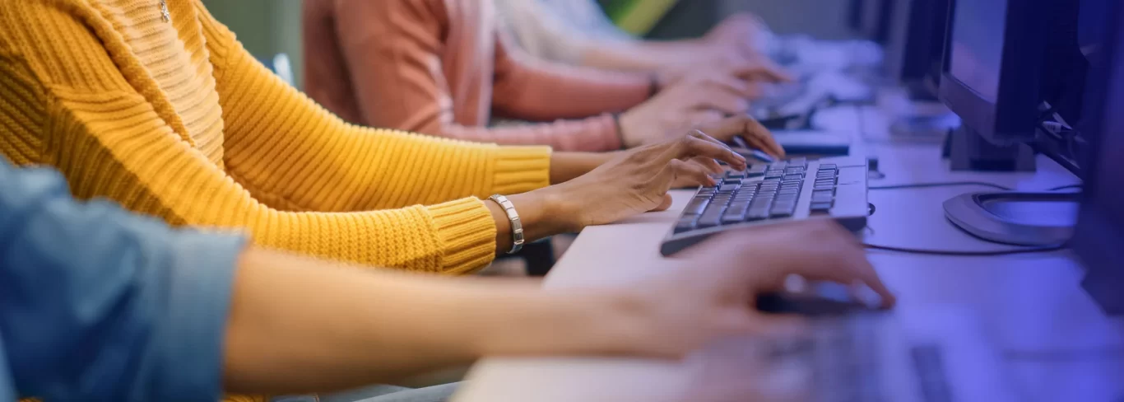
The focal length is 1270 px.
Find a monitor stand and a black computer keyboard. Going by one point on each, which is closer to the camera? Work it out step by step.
Monitor stand: at (1006, 204), depth ≈ 134.0 cm
Black computer keyboard: at (774, 198), depth ≈ 117.2 cm
Depths: 117.2 < 134.0
Closer: black computer keyboard
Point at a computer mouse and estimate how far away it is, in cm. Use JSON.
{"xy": [816, 301], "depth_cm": 98.5}
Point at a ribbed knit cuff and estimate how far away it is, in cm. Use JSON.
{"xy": [464, 235], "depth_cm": 127.2}
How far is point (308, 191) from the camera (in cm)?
155.2
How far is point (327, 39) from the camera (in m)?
1.827
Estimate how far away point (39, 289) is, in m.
0.794
